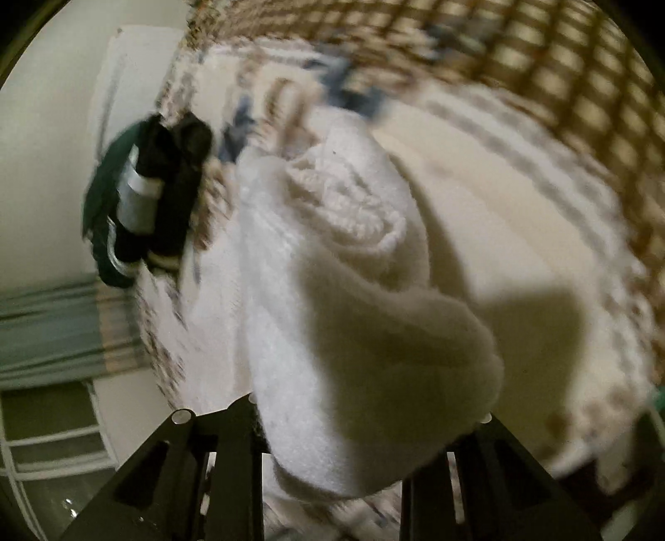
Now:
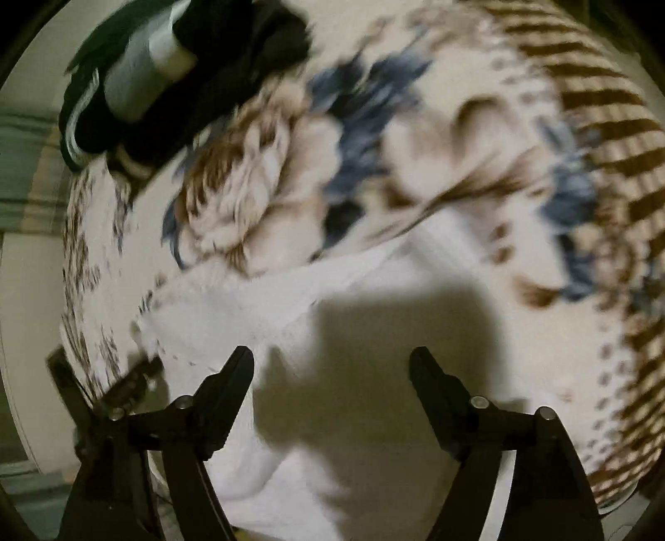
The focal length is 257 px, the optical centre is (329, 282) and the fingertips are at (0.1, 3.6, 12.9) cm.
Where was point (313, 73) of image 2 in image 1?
[216, 146]
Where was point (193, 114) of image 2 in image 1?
[180, 211]
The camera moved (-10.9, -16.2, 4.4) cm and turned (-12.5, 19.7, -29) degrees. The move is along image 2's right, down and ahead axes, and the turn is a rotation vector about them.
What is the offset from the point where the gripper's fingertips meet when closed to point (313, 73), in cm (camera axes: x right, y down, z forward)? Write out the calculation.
Match in image 1: (216, 146)
Lens distortion: too large to triangulate
Depth ≈ 16.1 cm
Right of the camera ≈ -1.4 cm
Down from the camera ≈ -17.5 cm
From the fingertips = (right, down, depth) - fingertips = (-1.4, -17.5, 16.1) - (0.1, 3.6, 12.9) = (-1.5, -21.1, 3.2) cm
Between the fingers? no
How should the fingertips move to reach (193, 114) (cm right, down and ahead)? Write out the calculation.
Match in image 1: (180, 211)
Lens distortion: too large to triangulate
Depth ≈ 19.6 cm
Right of the camera ≈ -14.2 cm
Down from the camera ≈ -17.4 cm
From the fingertips = (right, down, depth) - fingertips = (-14.2, -17.4, 19.6) - (0.1, 3.6, 12.9) = (-14.3, -21.0, 6.7) cm
Between the fingers? no
